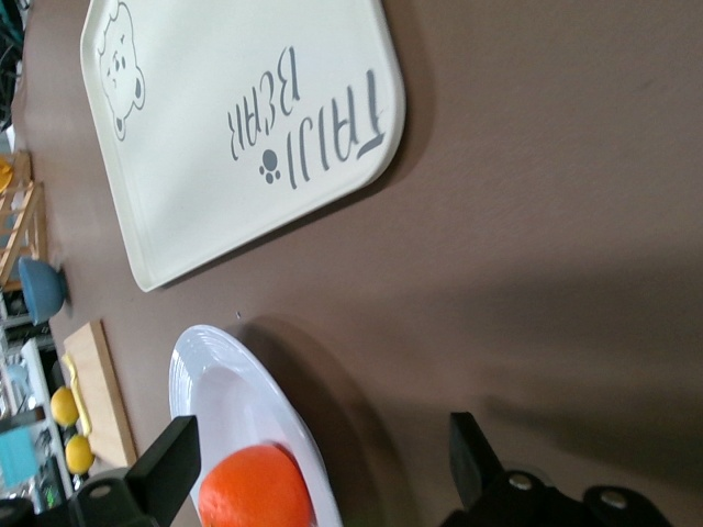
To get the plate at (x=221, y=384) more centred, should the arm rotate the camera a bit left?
Yes.
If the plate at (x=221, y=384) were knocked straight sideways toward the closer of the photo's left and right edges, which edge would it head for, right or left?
Left.
